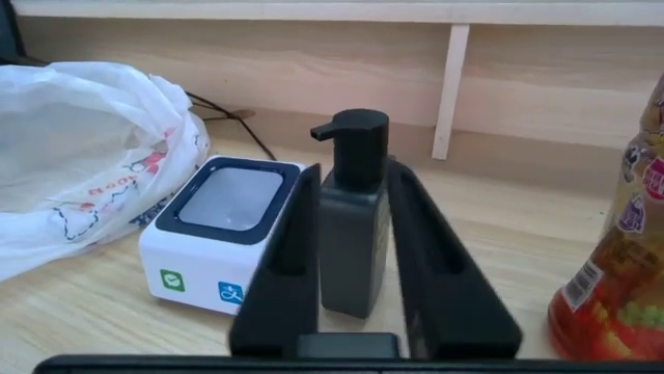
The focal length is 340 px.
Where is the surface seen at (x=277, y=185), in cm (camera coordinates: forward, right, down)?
(26.1, -4.0, -0.1)

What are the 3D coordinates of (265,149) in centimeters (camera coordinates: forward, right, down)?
(46.2, -8.8, -5.1)

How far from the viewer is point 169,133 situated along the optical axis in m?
0.441

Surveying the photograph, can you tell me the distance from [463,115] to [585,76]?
0.481ft

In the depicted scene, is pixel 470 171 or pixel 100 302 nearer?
pixel 100 302

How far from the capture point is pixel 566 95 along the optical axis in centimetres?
42.5

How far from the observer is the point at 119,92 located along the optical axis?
44.8 centimetres

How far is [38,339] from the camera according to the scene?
23.7 centimetres

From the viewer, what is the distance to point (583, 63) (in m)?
0.406

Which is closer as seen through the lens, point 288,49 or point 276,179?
point 276,179

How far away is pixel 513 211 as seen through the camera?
1.084 feet

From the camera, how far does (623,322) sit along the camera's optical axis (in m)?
0.167

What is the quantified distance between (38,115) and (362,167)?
1.505 ft

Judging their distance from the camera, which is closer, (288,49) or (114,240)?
(114,240)

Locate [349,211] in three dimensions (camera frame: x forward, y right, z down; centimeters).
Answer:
(18.2, 1.0, 1.3)

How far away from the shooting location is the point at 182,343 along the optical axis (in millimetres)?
229

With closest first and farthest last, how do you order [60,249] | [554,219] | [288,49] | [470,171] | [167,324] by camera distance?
[167,324], [60,249], [554,219], [470,171], [288,49]

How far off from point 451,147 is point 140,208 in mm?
371

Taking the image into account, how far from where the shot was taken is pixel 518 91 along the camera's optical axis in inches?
17.64

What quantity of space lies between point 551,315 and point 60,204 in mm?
465

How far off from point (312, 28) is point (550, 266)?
429mm

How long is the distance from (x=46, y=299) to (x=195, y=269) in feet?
0.473

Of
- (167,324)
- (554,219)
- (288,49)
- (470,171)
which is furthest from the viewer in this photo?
(288,49)
